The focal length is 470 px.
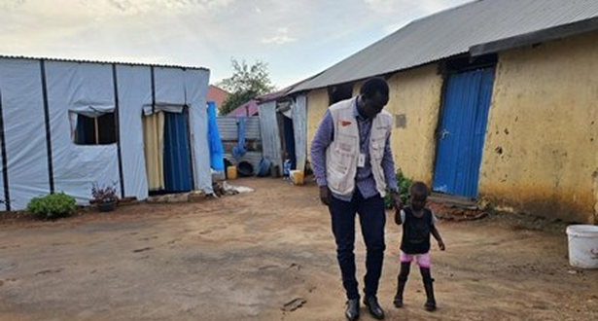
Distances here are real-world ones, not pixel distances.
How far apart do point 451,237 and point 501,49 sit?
282cm

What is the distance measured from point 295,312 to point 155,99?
788 centimetres

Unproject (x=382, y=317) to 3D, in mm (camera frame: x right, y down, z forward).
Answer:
(560, 1052, 3166)

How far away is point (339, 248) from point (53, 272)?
3.25m

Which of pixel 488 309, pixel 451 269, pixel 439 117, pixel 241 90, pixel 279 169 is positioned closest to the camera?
pixel 488 309

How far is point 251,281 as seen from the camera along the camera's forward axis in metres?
4.24

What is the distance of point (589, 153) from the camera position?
592 cm

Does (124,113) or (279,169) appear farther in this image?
(279,169)

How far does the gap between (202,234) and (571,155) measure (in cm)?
510

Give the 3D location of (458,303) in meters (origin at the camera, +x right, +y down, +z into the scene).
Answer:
(1.19, 1.07, 3.54)

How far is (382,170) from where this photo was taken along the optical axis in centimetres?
334

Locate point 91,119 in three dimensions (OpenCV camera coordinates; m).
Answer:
(-4.36, -0.87, 9.95)

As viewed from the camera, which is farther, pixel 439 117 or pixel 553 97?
pixel 439 117

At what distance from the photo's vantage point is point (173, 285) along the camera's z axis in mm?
4199

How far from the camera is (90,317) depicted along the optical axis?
3.47 metres

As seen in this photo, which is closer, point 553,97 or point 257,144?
point 553,97

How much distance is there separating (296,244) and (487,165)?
3.66 meters

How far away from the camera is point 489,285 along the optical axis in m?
4.02

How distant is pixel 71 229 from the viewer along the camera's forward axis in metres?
7.70

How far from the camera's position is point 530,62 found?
684 cm

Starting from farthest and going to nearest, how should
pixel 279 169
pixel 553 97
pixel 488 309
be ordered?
pixel 279 169 > pixel 553 97 > pixel 488 309

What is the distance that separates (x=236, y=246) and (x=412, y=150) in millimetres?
5043

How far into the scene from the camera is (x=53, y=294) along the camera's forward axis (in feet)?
13.4
